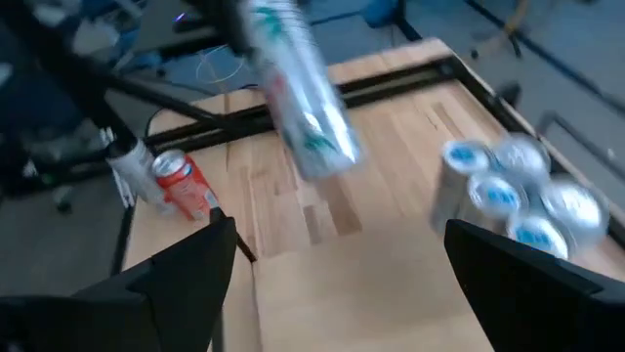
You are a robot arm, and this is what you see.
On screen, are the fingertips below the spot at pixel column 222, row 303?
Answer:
No.
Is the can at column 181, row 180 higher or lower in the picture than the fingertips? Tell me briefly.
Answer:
The can at column 181, row 180 is higher in the picture.
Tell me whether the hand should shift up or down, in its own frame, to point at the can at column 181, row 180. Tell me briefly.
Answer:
You'd move down.
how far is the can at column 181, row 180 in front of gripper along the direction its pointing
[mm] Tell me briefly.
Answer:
356 millimetres forward.
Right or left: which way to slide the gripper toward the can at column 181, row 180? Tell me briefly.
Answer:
Looks like left.
